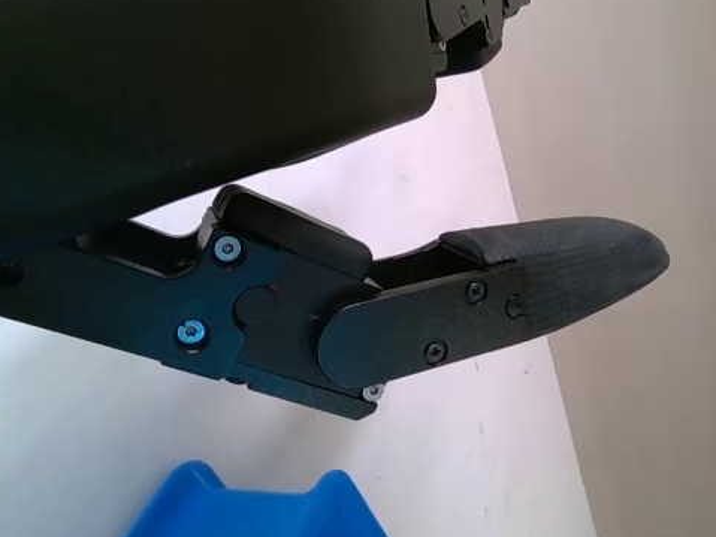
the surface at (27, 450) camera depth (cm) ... 17.0
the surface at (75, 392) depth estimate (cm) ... 18.2
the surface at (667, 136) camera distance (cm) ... 42.1
